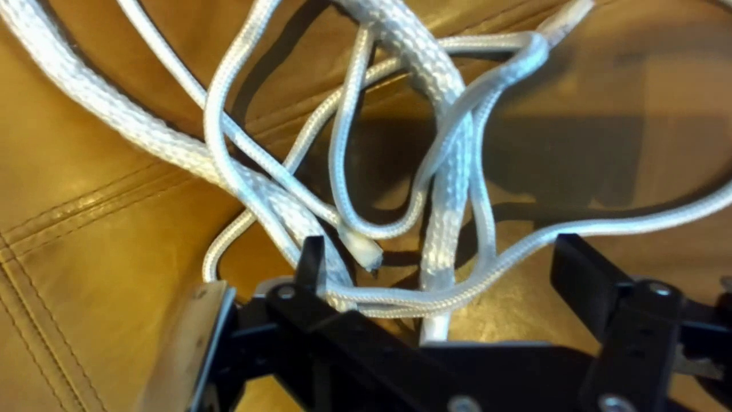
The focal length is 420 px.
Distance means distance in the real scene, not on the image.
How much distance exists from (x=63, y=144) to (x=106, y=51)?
0.142 ft

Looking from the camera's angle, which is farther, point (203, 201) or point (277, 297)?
point (203, 201)

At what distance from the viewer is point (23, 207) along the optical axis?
182 mm

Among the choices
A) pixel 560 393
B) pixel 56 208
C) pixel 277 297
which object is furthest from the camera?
pixel 56 208

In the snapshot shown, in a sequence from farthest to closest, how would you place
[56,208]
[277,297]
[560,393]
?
[56,208] → [277,297] → [560,393]

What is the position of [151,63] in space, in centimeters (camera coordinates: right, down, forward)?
(-8.5, -5.7, 16.6)

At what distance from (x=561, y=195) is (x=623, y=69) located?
0.051 m

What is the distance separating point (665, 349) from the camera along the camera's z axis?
3.26 inches

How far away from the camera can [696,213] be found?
16.6 centimetres

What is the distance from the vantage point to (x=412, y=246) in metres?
0.181

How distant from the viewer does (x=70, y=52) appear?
0.164 meters

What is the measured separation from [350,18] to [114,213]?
12.9cm

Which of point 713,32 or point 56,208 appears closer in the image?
point 713,32

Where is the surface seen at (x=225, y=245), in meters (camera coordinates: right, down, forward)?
(-0.062, 0.017, 0.183)

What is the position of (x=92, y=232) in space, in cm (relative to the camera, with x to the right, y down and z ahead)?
(-12.0, 1.1, 18.5)

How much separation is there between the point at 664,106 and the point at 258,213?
6.31 inches

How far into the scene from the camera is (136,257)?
18.9 centimetres

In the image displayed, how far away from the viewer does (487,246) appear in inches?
6.77

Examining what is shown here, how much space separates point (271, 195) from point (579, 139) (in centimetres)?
12.4

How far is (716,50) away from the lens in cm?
14.8

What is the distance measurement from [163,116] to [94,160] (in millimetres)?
36

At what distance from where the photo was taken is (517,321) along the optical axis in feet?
0.624

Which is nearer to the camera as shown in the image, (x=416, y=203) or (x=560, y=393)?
(x=560, y=393)
